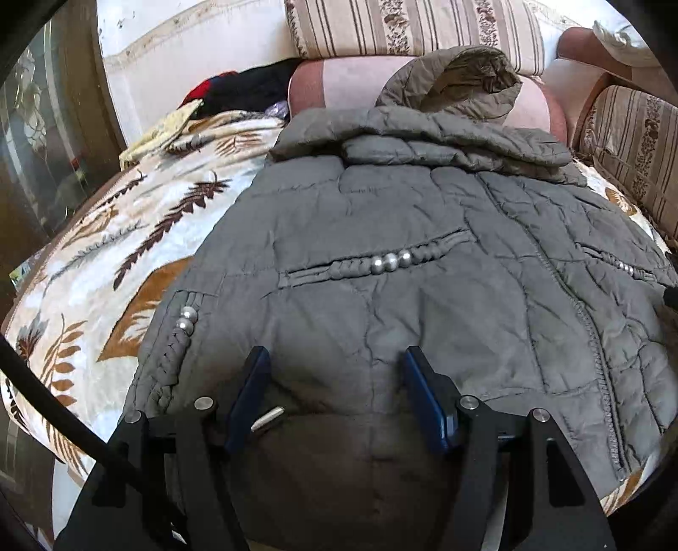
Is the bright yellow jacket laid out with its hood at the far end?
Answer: The hood is at the far end, but the jacket is grey.
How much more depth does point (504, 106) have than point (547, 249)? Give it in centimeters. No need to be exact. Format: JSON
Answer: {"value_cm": 21}
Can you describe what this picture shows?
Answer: A grey quilted jacket with a hood lies spread over a leaf-patterned cloth, with cushions behind it and two black gripper jaws in front.
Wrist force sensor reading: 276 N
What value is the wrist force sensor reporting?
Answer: 276 N
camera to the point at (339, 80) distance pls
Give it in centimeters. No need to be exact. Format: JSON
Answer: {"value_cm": 49}
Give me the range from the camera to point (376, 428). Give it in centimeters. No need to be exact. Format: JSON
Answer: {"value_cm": 10}
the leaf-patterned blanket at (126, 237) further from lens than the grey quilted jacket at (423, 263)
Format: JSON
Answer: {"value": true}
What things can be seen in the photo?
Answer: Quilted jacket, leaf-patterned cloth, cushions, dark folded clothes, gripper fingers
